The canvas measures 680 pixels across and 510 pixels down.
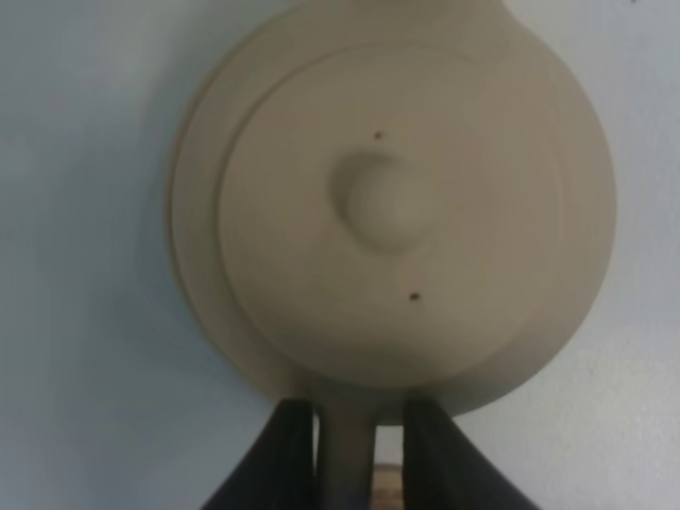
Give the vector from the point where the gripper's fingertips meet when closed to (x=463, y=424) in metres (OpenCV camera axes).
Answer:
(0.029, 0.015, 0.053)

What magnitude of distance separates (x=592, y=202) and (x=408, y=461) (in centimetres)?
9.1

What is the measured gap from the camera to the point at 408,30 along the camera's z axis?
14.2 cm

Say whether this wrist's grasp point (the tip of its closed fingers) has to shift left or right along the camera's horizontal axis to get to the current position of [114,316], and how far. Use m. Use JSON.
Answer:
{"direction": "left", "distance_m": 0.067}

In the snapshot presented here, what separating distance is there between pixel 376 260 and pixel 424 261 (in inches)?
0.41

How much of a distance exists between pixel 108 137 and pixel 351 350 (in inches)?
3.58

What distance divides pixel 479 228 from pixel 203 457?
0.101 metres

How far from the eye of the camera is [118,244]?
6.95 inches

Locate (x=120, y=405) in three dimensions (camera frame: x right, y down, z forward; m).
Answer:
(-0.062, 0.040, 0.180)

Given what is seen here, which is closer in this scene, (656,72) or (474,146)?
(474,146)

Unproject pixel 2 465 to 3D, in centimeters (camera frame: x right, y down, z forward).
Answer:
(-9.6, 5.8, 18.3)

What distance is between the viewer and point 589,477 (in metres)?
0.177

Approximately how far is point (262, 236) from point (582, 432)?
0.342 ft

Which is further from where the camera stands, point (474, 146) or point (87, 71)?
point (87, 71)

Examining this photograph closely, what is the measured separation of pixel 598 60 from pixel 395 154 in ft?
0.233

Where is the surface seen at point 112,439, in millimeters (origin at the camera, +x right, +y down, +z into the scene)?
(-65, 50, 181)

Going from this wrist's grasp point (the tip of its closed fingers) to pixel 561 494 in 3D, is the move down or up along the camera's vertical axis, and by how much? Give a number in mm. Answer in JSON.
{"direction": "down", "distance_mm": 34}

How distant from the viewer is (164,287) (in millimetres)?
176

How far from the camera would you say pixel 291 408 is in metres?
0.113

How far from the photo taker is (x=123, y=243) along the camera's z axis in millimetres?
176

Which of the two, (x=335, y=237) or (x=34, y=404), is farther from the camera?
(x=34, y=404)

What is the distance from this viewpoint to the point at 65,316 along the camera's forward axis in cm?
17.9

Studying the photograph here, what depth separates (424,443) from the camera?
101 mm

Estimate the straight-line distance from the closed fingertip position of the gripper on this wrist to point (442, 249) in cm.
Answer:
4.0

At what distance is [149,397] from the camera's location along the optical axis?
7.06 inches
